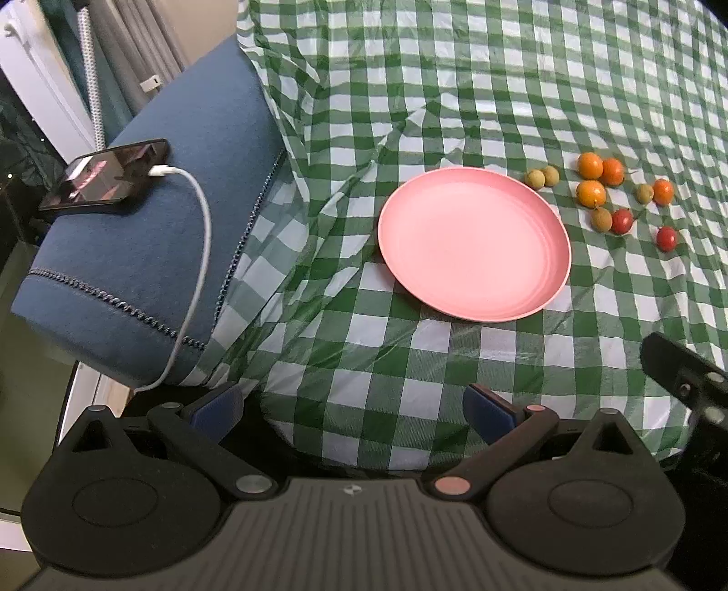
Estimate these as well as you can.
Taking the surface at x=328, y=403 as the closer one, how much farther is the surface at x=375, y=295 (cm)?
4.2cm
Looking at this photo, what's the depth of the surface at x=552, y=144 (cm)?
38.8cm
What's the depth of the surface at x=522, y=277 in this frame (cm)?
29.9cm
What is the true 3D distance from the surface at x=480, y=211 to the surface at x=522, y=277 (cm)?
9.0cm
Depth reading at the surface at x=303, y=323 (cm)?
30.2cm
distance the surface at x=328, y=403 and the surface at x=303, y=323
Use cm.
7.5cm
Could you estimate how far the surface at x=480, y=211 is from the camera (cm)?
34.2cm
